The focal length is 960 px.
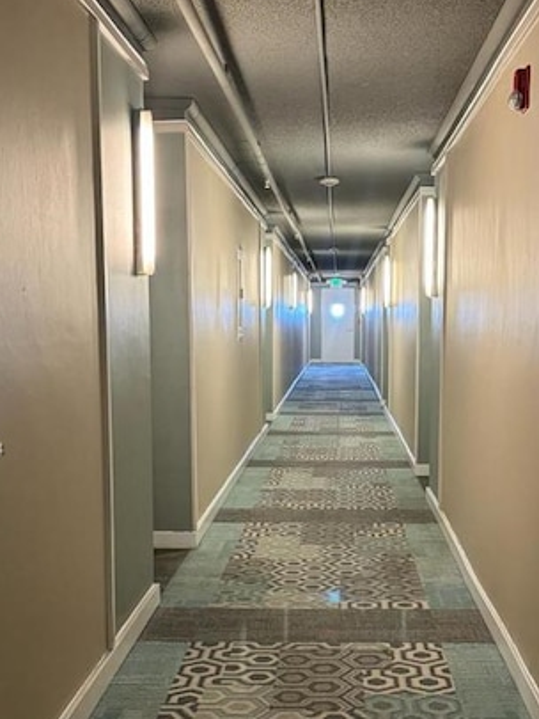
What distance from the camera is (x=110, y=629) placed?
3.73m

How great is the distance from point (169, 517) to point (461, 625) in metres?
2.19

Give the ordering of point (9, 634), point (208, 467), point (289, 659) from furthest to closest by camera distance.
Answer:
point (208, 467)
point (289, 659)
point (9, 634)

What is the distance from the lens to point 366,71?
16.4 feet

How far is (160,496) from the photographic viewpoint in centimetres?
582

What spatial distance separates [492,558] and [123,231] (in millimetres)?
2156

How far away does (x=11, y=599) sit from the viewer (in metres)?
2.64

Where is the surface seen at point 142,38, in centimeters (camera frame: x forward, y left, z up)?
(438, 54, 138)

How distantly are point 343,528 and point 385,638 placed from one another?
7.21ft

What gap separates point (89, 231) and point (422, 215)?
4.44 metres

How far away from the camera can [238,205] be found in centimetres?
849

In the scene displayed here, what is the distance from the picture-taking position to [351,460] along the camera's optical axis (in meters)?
9.23

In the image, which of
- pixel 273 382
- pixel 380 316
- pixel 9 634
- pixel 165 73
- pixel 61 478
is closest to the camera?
pixel 9 634

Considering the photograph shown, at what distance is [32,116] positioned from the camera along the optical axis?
2953mm

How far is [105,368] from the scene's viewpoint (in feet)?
12.2

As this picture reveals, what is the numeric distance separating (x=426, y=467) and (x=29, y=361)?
574 centimetres

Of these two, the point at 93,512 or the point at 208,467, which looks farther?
the point at 208,467

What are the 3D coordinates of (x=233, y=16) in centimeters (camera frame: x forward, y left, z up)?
(416, 14, 140)

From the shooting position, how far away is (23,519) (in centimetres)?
279

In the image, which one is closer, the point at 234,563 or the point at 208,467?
the point at 234,563

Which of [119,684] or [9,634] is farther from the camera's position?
[119,684]

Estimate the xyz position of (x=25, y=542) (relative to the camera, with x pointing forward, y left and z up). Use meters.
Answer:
(2.79, 0.70, -0.53)

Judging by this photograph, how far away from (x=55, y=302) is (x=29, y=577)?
2.89ft
